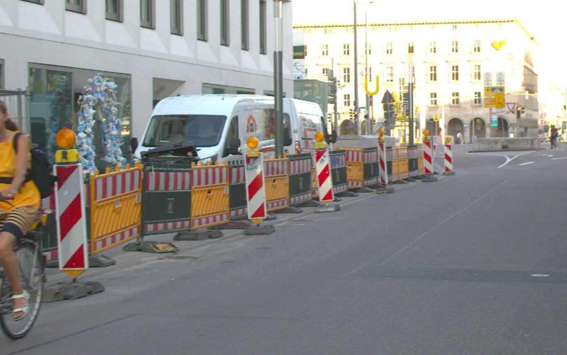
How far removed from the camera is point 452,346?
10.3 meters

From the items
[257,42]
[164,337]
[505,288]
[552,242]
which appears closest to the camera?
[164,337]

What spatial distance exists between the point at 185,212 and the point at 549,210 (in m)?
9.47

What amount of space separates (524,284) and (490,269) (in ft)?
5.18

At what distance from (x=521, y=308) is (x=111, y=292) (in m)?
4.08

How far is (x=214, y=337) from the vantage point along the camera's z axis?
1054 centimetres

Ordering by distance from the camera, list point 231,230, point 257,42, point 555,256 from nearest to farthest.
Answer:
point 555,256 < point 231,230 < point 257,42

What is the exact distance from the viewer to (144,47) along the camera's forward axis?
119ft

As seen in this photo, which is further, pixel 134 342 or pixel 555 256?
pixel 555 256

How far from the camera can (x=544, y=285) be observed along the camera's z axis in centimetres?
1458

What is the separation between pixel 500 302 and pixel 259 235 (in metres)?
9.31

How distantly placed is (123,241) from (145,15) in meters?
19.5

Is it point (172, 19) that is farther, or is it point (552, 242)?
point (172, 19)

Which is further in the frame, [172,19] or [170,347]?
[172,19]

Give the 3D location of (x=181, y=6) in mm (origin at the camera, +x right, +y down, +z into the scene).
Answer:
(-2823, -4726, 39404)

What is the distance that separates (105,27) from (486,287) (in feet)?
69.8

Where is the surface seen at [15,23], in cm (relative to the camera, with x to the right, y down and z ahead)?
(-542, -309, 2874)

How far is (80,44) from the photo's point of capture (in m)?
32.1

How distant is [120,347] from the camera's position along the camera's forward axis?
985 cm

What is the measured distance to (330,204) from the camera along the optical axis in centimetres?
2900

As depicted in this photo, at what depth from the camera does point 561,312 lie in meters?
12.3

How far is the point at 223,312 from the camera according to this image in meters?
12.1

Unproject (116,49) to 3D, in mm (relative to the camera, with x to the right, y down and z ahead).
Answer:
(-4027, -3072, 34351)
